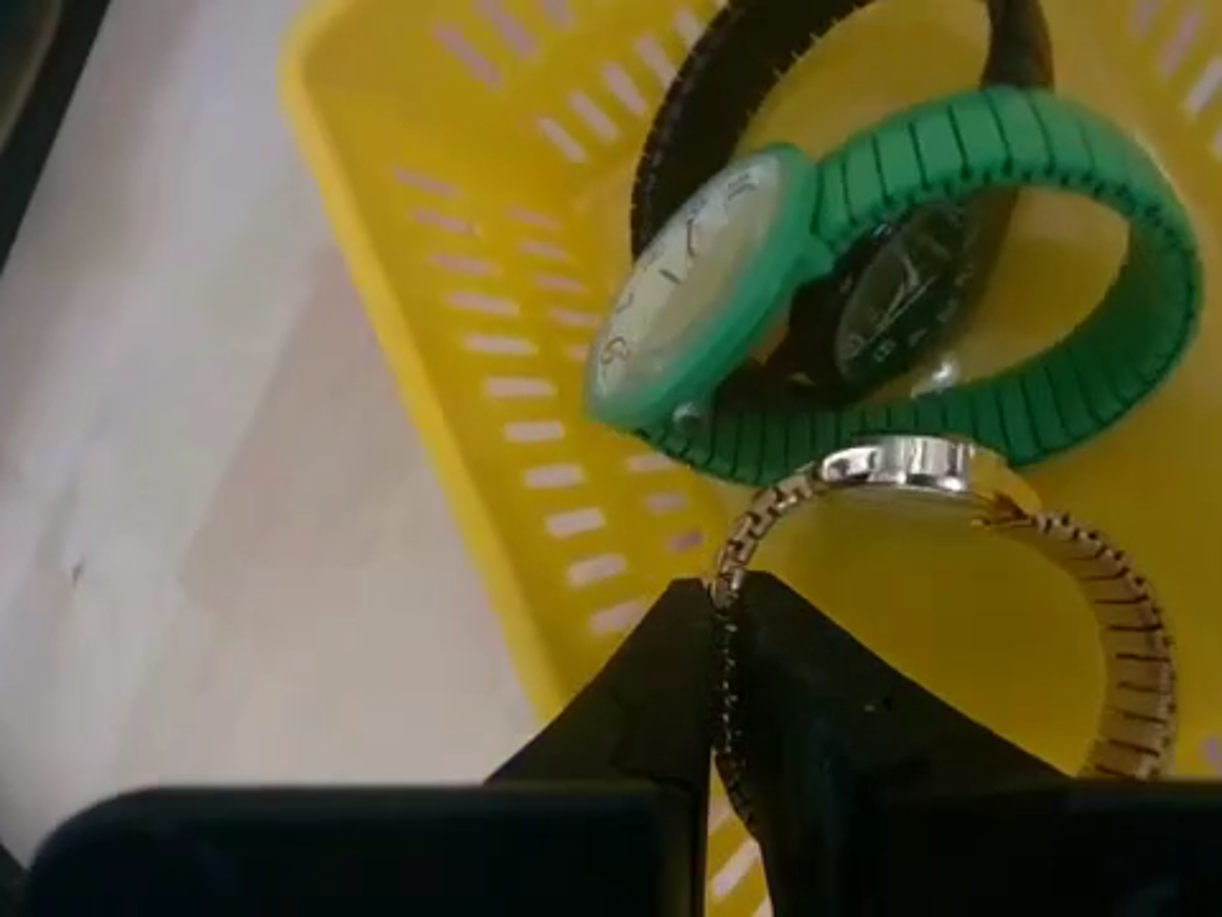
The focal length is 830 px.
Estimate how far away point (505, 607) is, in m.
0.10
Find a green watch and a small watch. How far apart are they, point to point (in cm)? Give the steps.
Green watch: pixel (780, 215), depth ≈ 9.4 cm
Small watch: pixel (877, 314), depth ≈ 11.7 cm
Difference across the image ≈ 1.9 cm
Depth difference = 11.7 − 9.4 = 2.3 cm
Straight-line distance = √(difference across the image² + depth difference²) = √(1.9² + 2.3²) = 3.0 cm
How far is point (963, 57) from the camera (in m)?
0.13
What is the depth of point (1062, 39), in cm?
12.7
